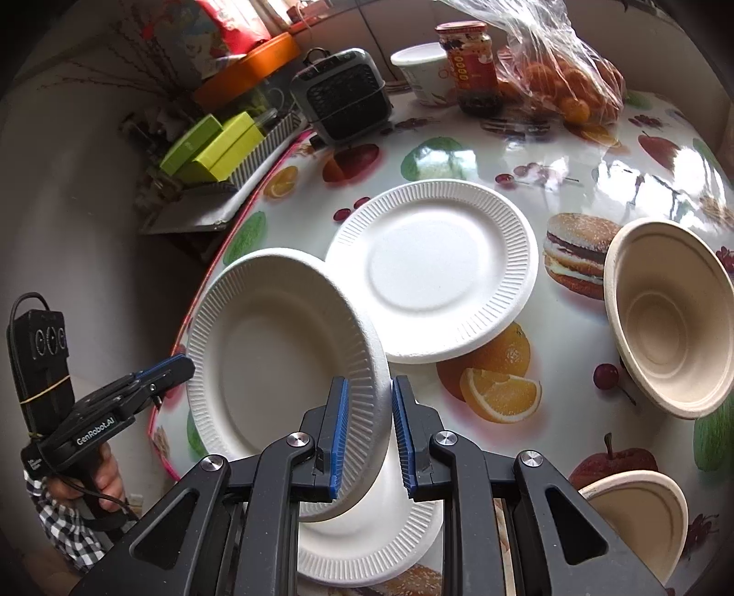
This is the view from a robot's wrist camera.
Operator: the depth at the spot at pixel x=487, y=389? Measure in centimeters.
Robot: The camera is 16.5 centimeters from the spot at pixel x=487, y=389.
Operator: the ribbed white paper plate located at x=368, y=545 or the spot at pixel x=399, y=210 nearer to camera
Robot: The closer one is the ribbed white paper plate located at x=368, y=545.
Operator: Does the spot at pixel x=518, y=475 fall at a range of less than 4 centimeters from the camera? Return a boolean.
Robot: false
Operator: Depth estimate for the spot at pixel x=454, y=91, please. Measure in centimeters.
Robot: Depth: 29.7 centimeters.
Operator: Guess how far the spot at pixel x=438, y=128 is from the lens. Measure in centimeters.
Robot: The spot at pixel x=438, y=128 sits about 30.2 centimeters away.
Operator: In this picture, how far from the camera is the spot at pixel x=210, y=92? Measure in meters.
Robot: Roughly 0.446 meters from the viewpoint.
